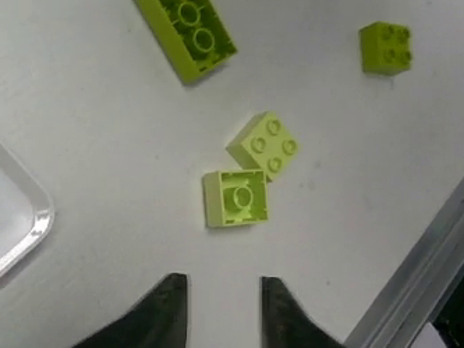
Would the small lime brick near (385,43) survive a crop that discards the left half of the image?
yes
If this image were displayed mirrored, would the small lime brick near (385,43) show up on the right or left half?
left
